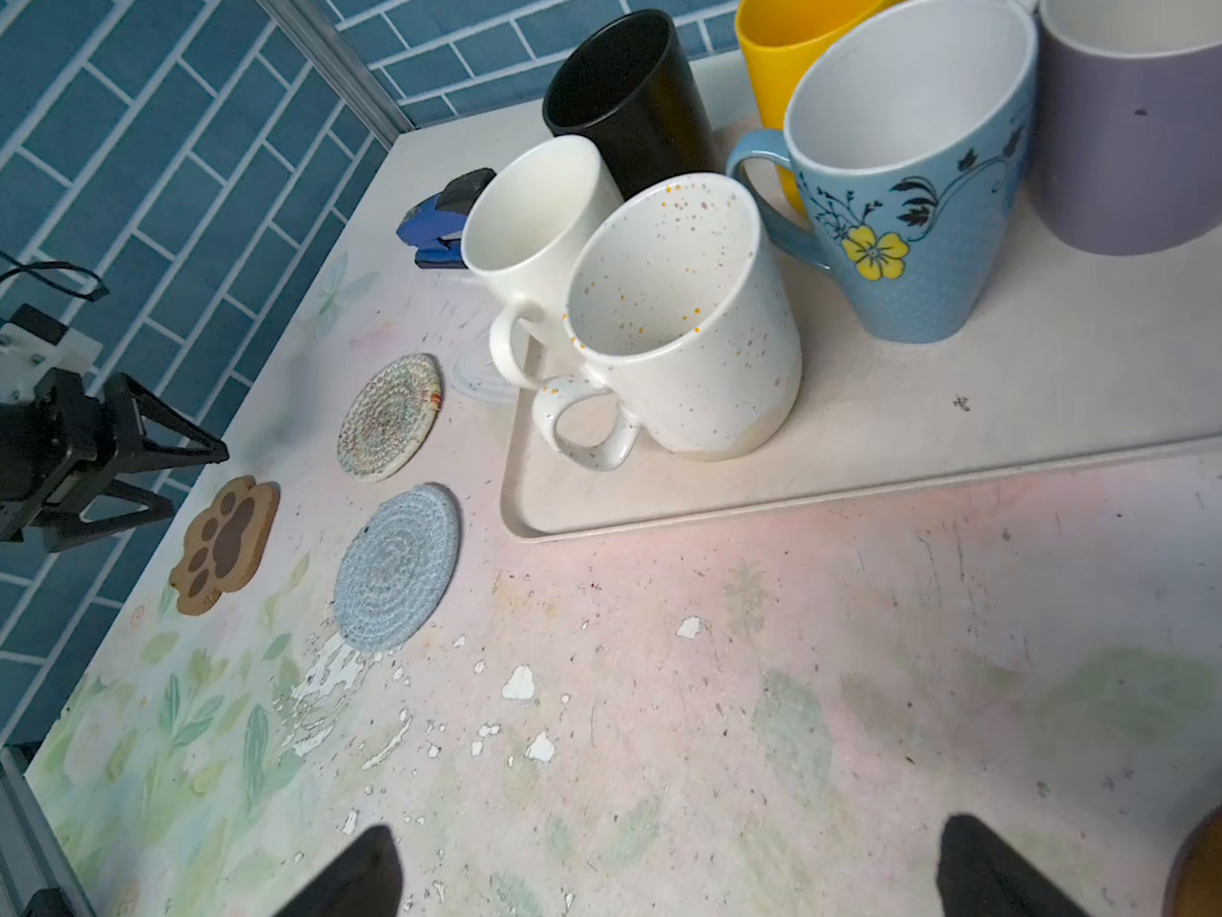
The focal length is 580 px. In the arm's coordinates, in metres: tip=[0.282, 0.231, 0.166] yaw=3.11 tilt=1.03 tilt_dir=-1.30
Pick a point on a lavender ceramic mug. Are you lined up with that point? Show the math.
Lavender ceramic mug: at (1178, 75)
Going straight down, the gripper lands at: (839, 847)
Error right in the picture ≈ 0.152 m
Error up in the picture ≈ 0.200 m
Picture right, in the arm's axes = (cos(yaw), sin(yaw)) = (cos(3.11), sin(3.11)) = (-1.000, 0.032)
Picture up, in the arm's axes = (-sin(yaw), cos(yaw)) = (-0.032, -1.000)
Move = error right * picture right + error up * picture up = 0.152 * (-1.000, 0.032) + 0.200 * (-0.032, -1.000) = (-0.158, -0.195) m
New position = tip + move = (0.282, 0.231) + (-0.158, -0.195) = (0.124, 0.036) m
Length of the move = sqrt((-0.158)^2 + (-0.195)^2) = 0.251 m
Lined up (within 0.02 m)? 0.251 >= 0.02, so no
